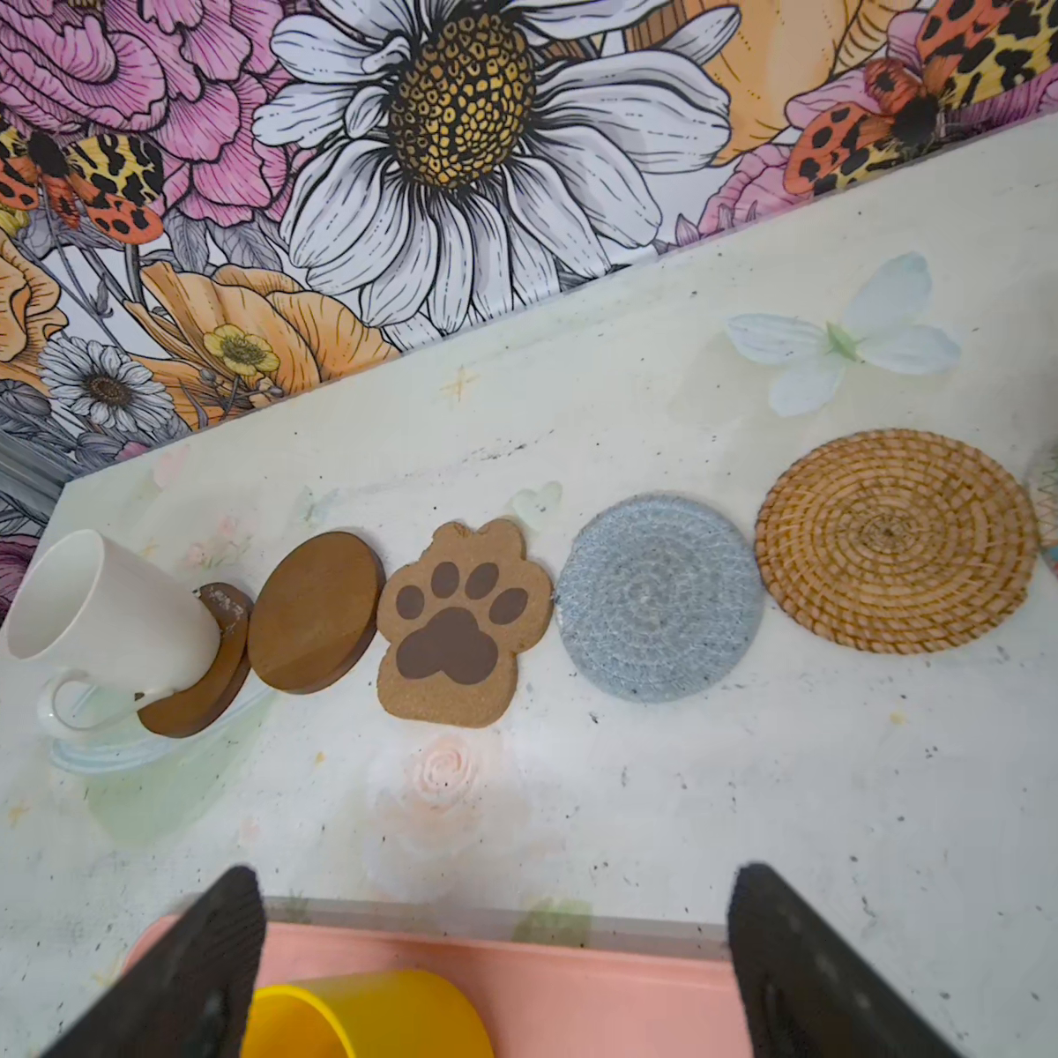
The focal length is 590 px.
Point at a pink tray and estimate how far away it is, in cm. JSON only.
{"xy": [562, 1001], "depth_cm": 24.7}
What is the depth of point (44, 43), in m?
0.35
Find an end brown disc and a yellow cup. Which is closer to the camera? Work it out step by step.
End brown disc: at (315, 614), depth ≈ 40.0 cm
Yellow cup: at (362, 1016), depth ≈ 19.5 cm
Compare the depths: 19.5 < 40.0
Closer: yellow cup
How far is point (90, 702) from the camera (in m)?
0.49
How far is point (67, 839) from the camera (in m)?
0.43
